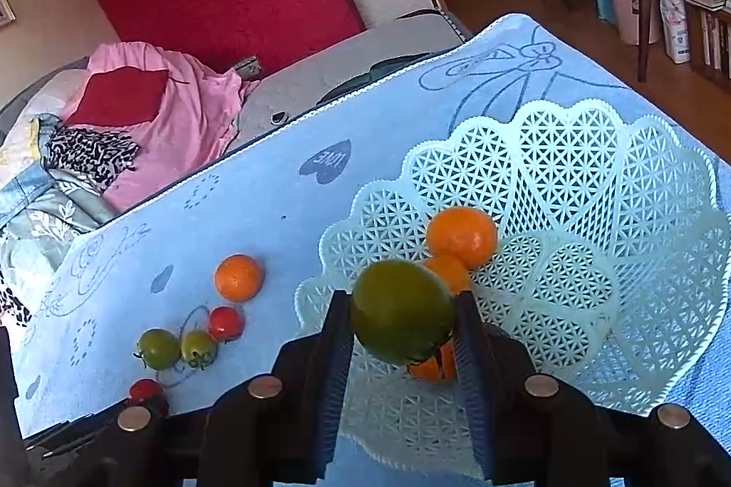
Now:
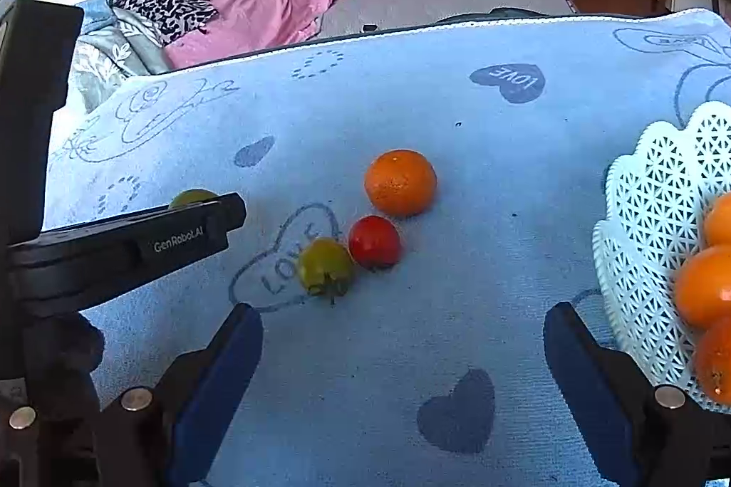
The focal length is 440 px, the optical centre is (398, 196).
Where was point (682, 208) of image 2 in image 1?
[414, 237]
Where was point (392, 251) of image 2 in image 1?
[237, 326]
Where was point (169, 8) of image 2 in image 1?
[98, 156]
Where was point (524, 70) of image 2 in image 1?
[339, 148]
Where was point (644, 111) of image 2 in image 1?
hidden
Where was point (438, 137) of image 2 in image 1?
[271, 231]
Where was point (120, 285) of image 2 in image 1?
moved
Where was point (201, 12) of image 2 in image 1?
[125, 151]
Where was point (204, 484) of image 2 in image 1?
out of view
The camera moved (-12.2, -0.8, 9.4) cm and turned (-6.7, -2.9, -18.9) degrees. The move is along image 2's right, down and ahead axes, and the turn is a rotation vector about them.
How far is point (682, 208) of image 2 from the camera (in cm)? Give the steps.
Same point in image 1: (414, 237)
Lens distortion: too large to triangulate
Depth ≈ 18.6 cm
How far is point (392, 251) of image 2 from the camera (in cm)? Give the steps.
Same point in image 1: (237, 326)
Lens distortion: too large to triangulate
Depth ≈ 21.8 cm
